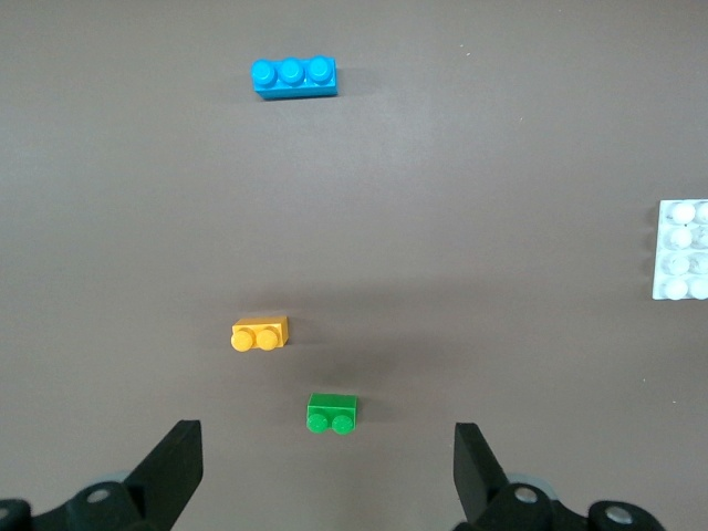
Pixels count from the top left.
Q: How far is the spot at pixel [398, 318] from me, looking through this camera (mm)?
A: roughly 569 mm
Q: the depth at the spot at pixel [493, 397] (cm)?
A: roughly 58.4 cm
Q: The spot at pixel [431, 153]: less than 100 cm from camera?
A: yes
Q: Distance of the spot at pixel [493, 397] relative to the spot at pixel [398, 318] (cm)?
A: roughly 17.3 cm
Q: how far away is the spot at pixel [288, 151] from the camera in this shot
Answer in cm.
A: roughly 53.7 cm
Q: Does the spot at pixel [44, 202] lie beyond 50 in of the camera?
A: no
